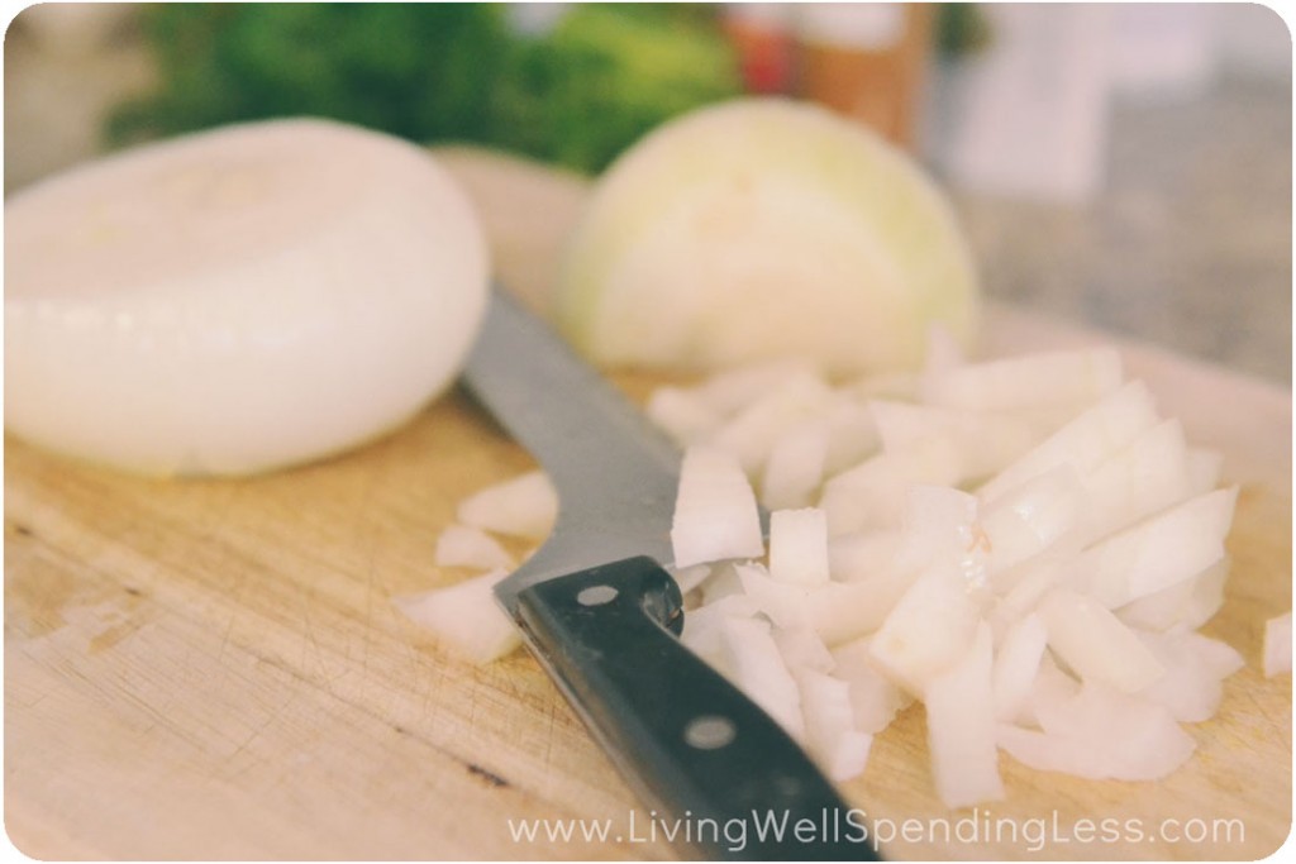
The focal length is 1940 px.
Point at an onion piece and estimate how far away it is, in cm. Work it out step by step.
Pixel: (1102, 739)
Endpoints: (996, 736), (1191, 739)
Size in pixels = √((1191 − 996)² + (739 − 736)²) = 195 px
Real size ≈ 3.3 cm
Depth = focal length × real size ÷ size in pixels = 1940 × 3.3 ÷ 195 = 32.8 cm
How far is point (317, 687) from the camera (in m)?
0.345
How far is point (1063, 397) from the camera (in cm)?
38.9
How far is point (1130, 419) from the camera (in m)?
0.367
